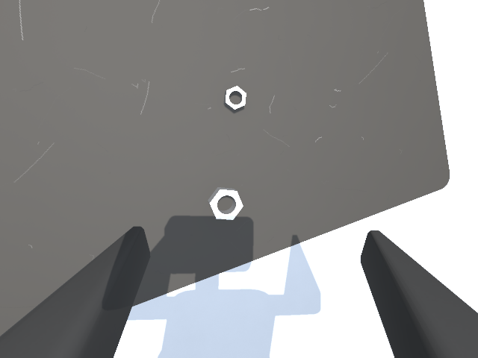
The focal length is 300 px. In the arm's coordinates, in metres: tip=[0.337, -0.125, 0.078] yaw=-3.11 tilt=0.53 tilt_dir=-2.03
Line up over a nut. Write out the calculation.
Nut: at (231, 210)
Going straight down, the gripper lands at: (217, 199)
Gap right in the picture ≈ 0.010 m
Gap up in the picture ≈ -0.008 m
Picture right, in the arm's axes = (cos(yaw), sin(yaw)) = (cos(-3.11), sin(-3.11)) = (-1.000, -0.032)
Picture up, in the arm's axes = (-sin(yaw), cos(yaw)) = (0.032, -1.000)
Move = gap right × picture right + gap up × picture up = 0.010 × (-1.000, -0.032) + (-0.008) × (0.032, -1.000) = (-0.010, 0.008) m
Goal = tip + move = (0.337, -0.125) + (-0.010, 0.008) = (0.327, -0.117) m
Distance to move = √((-0.010)² + 0.008²) = 0.013 m
Lined up to begin with (within 0.02 m)? 0.013 < 0.02, so yes
